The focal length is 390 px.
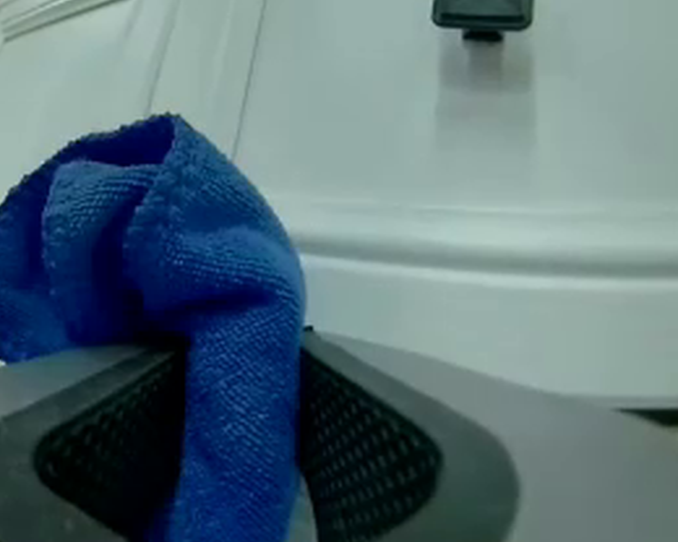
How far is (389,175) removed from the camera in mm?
126

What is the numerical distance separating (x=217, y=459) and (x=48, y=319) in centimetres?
5.9

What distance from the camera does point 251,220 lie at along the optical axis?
9.6cm

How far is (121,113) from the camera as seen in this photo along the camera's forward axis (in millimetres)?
161

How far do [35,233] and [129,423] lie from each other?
0.205 feet

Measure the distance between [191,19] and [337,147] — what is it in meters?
0.10

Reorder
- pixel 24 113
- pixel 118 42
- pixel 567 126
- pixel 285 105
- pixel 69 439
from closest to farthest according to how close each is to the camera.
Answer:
pixel 69 439 → pixel 567 126 → pixel 285 105 → pixel 118 42 → pixel 24 113

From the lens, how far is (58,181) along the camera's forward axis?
3.16 inches

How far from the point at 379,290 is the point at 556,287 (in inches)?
1.89

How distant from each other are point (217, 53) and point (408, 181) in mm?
99

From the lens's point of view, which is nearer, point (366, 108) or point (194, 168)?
point (194, 168)

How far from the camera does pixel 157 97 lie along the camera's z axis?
15.1 centimetres

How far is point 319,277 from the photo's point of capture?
0.12 metres

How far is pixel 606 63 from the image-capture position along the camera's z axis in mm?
108

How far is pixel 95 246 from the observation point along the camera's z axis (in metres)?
0.08

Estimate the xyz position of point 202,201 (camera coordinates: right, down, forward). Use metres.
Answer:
(-0.032, -0.015, 0.087)

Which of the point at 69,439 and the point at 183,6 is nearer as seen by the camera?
the point at 69,439

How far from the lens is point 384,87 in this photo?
0.422ft

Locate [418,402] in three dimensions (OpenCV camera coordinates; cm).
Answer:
(1.5, 2.5, 7.8)

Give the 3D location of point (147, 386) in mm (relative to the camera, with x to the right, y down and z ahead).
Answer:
(-39, 27, 81)

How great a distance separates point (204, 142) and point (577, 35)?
0.12 meters

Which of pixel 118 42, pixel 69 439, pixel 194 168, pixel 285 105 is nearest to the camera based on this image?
pixel 69 439

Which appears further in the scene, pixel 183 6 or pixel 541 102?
pixel 183 6
